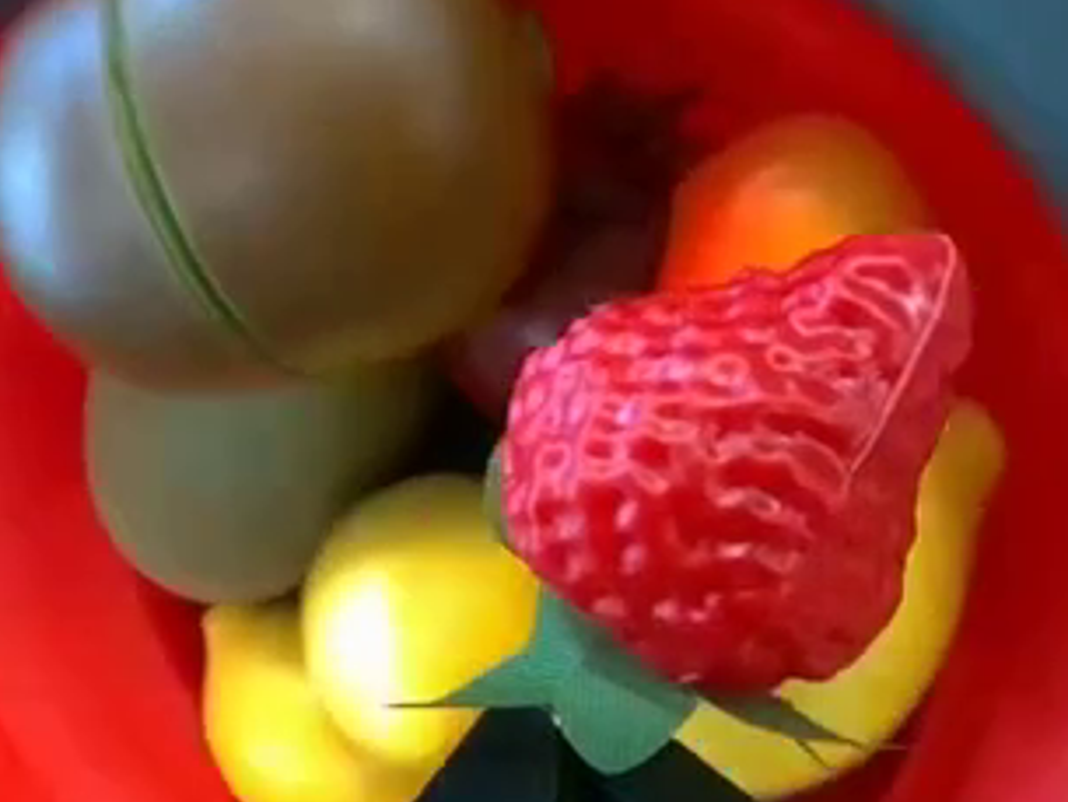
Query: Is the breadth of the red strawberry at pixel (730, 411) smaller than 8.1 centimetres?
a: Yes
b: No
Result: a: Yes
